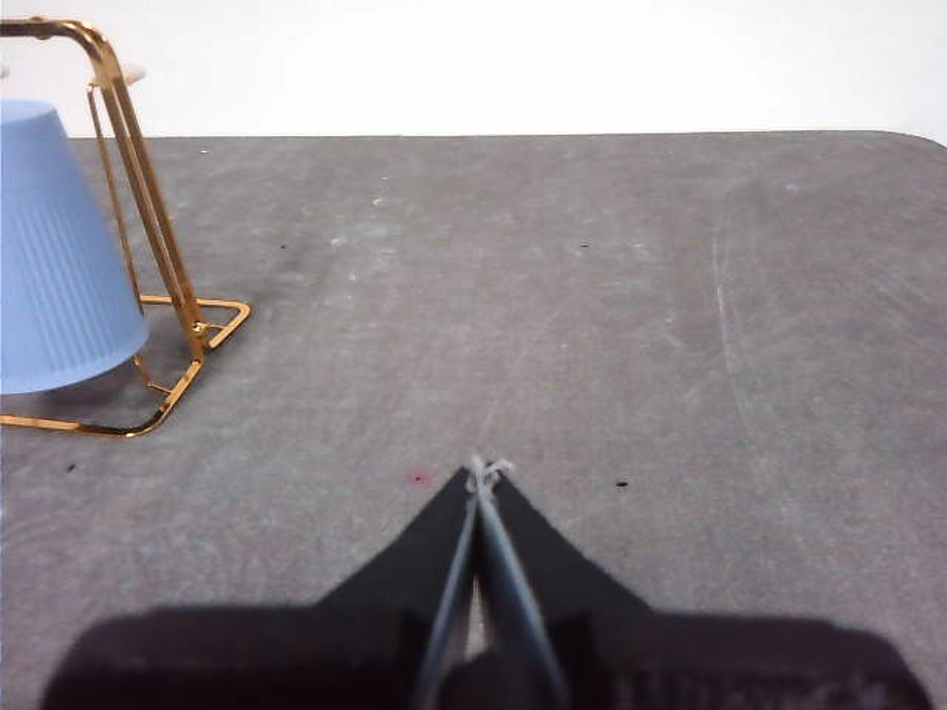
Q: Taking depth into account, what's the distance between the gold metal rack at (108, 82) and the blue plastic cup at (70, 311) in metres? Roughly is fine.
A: roughly 0.10 m
